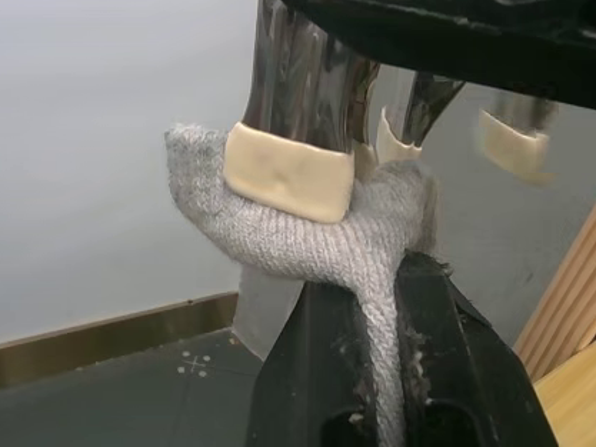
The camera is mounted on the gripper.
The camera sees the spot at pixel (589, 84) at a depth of 0.06 m.
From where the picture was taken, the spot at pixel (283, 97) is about 0.08 m away.
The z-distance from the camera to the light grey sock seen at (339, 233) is 0.08 m.
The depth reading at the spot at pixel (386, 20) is 0.06 m.
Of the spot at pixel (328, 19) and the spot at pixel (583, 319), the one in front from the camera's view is the spot at pixel (328, 19).
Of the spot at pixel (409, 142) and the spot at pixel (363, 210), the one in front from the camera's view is the spot at pixel (363, 210).
